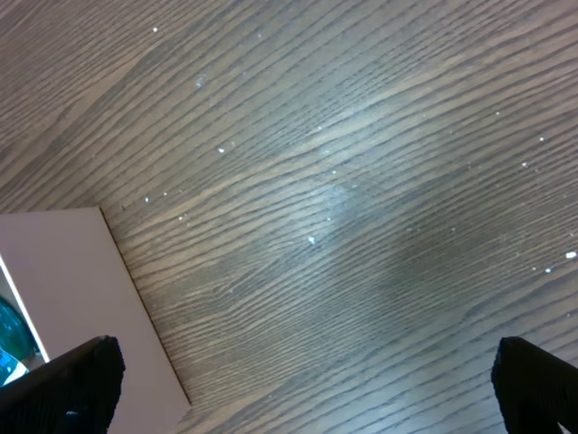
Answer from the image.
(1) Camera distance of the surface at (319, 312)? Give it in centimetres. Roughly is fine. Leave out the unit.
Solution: 30
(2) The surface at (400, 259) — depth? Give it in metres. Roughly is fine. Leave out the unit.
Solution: 0.28
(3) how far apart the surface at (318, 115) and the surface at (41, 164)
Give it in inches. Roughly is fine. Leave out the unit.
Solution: 10
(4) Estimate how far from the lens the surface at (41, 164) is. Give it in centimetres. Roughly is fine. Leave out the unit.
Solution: 34
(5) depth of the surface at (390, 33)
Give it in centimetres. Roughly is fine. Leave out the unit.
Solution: 27
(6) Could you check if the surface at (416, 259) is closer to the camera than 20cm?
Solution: no
